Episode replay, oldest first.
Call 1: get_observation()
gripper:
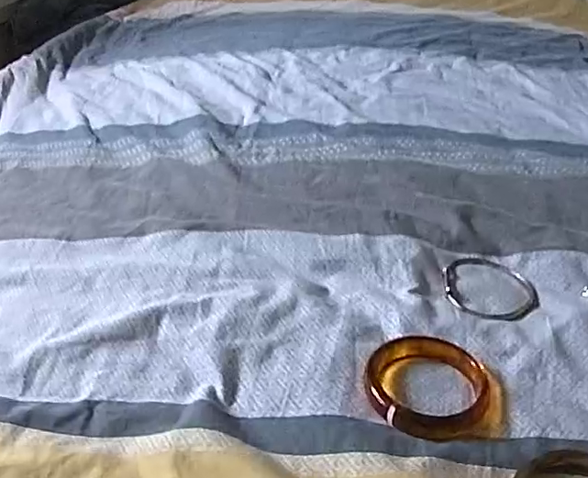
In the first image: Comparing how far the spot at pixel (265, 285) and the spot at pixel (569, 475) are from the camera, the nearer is the spot at pixel (569, 475).
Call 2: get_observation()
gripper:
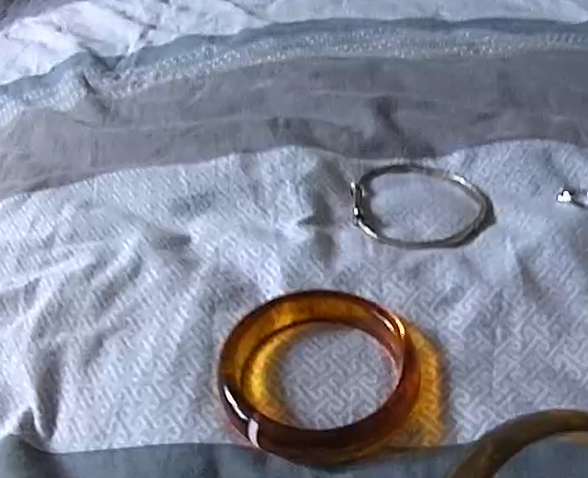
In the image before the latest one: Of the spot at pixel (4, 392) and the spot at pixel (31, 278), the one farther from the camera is the spot at pixel (31, 278).
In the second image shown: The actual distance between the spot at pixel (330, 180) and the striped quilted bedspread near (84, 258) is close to 0.135 m.
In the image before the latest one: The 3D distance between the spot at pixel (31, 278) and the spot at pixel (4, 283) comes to 0.028 m.
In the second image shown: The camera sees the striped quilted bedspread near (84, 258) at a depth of 0.283 m.
